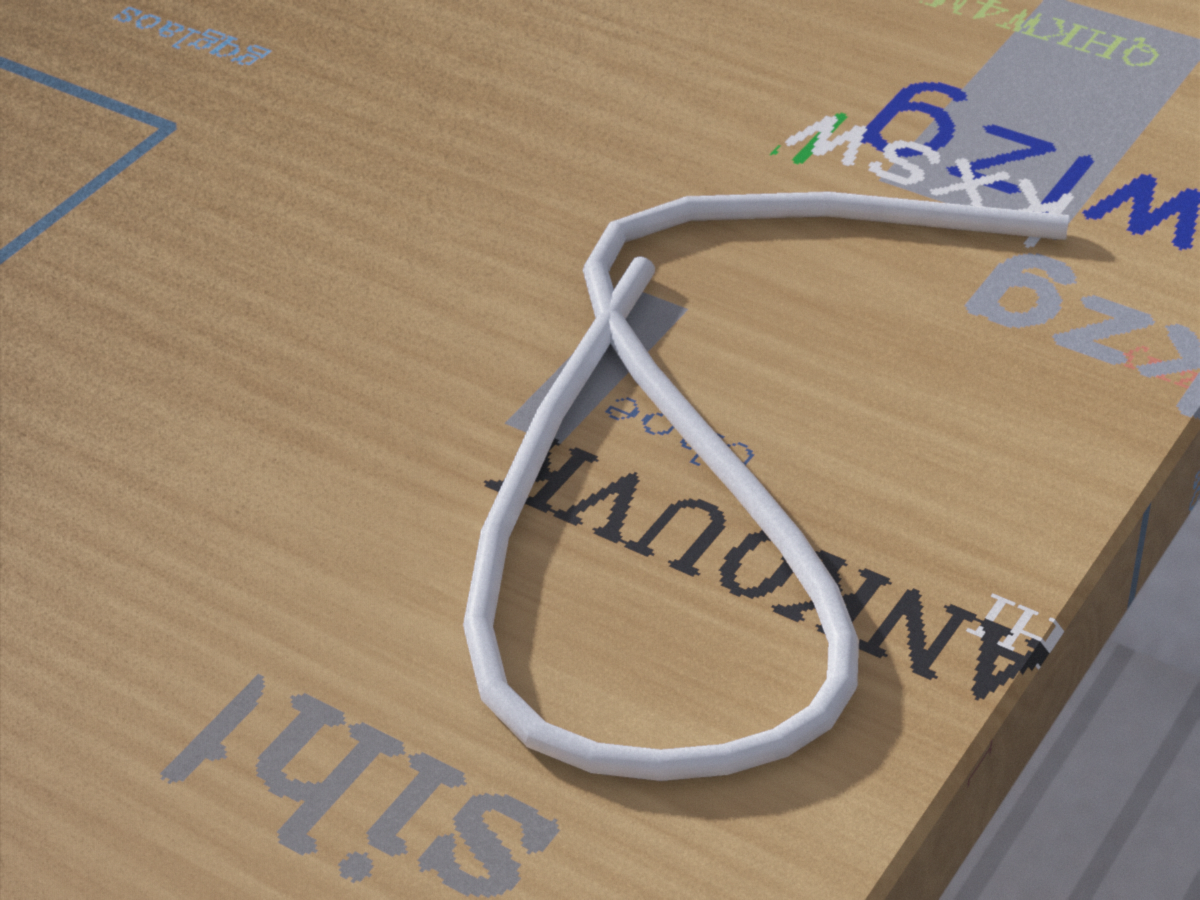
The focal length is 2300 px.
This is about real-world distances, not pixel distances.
The vector from the spot at x=35, y=247 to the spot at x=599, y=752 has a length of 18.9 centimetres.
Relative to the camera, the spot at x=599, y=752 sits at a depth of 37.5 centimetres.
Relative to the camera, the spot at x=1197, y=572 sits at a depth of 143.0 centimetres.
Between the spot at x=53, y=87 and the spot at x=641, y=371, the one lying at greater depth is the spot at x=53, y=87.
The camera is separated from the spot at x=792, y=143 by 50.5 centimetres.
The distance between the lens and the spot at x=596, y=287 is 46.3 centimetres.
The distance between the lens and the spot at x=35, y=247 is 48.8 centimetres.
